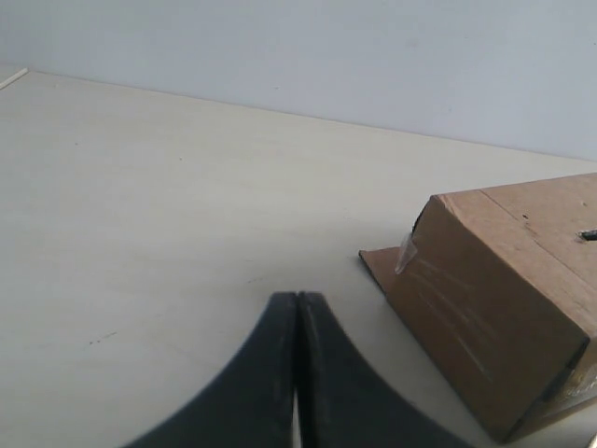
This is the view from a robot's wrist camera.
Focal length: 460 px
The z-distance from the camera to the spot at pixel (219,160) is 54 centimetres.
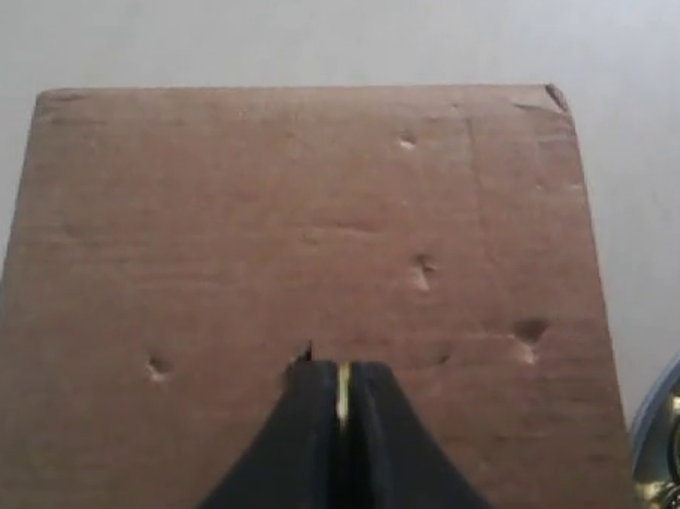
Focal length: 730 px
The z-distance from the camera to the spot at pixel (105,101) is 18 centimetres.
